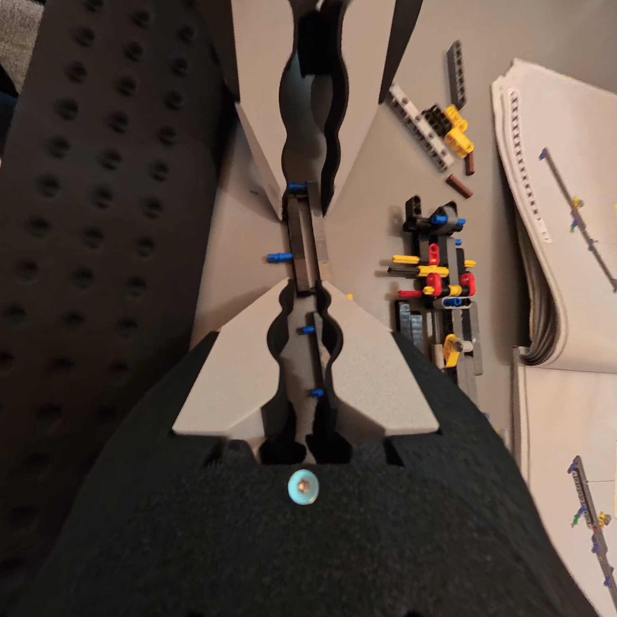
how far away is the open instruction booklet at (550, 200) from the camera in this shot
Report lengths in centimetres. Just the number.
21.8

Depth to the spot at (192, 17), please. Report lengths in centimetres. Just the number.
15.2

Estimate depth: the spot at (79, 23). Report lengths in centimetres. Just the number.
13.9

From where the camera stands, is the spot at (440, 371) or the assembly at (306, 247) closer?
spot at (440, 371)

